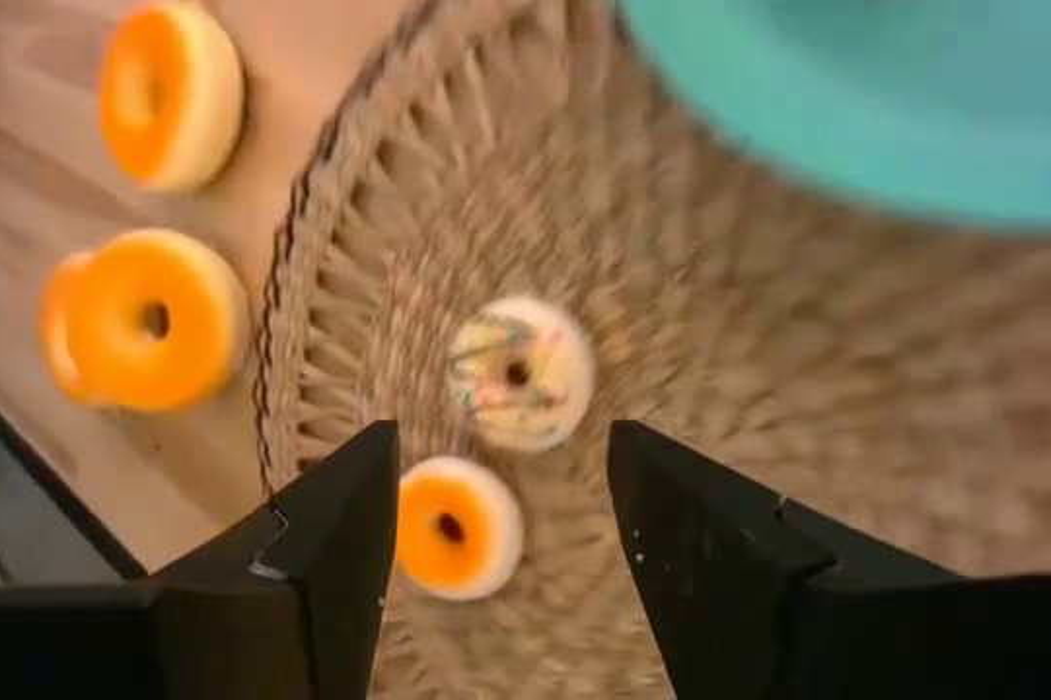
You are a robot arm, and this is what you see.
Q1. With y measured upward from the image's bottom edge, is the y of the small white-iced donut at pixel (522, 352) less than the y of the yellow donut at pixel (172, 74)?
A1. yes

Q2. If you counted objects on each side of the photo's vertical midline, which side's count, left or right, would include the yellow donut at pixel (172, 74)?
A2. left

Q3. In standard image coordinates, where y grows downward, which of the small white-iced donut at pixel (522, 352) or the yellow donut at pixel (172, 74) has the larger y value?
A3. the small white-iced donut

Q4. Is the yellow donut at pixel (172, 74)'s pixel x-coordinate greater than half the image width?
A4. no

